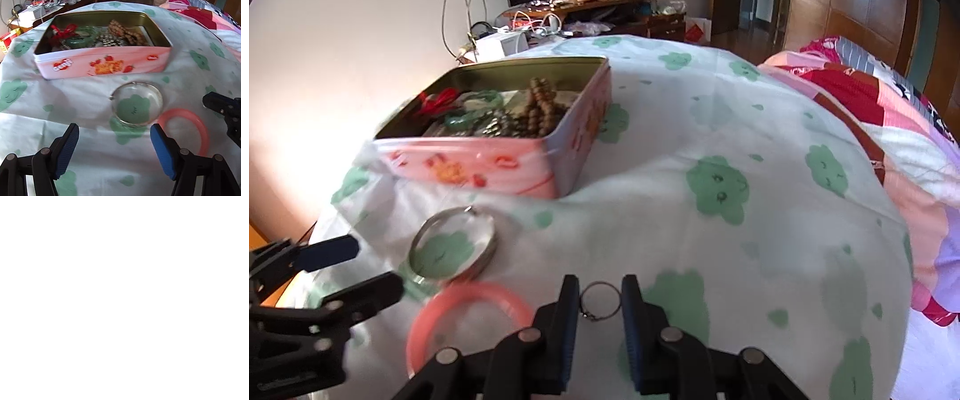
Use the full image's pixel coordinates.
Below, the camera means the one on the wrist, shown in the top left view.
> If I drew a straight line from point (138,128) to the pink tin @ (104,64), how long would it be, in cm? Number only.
9.3
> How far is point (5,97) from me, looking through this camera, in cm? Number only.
13.0
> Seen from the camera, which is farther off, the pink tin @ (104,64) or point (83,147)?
pink tin @ (104,64)
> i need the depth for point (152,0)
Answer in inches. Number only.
106.3
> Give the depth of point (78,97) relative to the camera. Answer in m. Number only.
0.158
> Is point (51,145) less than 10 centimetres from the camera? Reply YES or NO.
YES.
